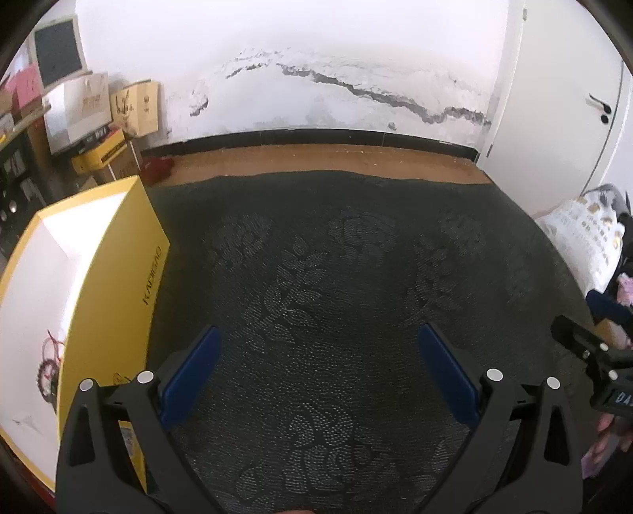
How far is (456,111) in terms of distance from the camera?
1263 millimetres

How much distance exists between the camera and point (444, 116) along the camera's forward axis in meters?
1.30

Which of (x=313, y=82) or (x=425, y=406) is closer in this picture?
(x=425, y=406)

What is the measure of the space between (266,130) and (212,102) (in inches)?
15.53

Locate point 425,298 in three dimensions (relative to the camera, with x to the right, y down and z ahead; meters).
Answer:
(0.118, 0.047, 0.243)

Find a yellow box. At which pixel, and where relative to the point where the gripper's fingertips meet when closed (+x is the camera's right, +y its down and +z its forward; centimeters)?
(114, 285), offset (-17.0, -1.0, 1.9)

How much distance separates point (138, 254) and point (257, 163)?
120.8 cm

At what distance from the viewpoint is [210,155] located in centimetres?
134.1

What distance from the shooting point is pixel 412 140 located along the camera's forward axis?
144.2 centimetres

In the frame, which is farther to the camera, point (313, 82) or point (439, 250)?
point (313, 82)

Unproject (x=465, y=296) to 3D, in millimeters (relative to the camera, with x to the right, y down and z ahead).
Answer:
(175, 49, 245)

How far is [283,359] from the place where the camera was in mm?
197

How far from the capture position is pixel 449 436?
14.7 cm

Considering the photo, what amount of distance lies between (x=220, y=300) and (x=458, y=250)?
0.995 ft

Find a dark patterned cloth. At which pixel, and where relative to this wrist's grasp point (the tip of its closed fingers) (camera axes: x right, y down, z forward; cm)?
(336, 276), offset (2.1, -1.2, 12.7)

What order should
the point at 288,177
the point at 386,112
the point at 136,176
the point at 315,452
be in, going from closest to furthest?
the point at 315,452 < the point at 136,176 < the point at 288,177 < the point at 386,112

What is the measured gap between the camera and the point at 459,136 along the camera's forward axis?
1.40 m

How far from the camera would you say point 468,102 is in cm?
119.2

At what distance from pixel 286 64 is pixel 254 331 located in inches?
55.58
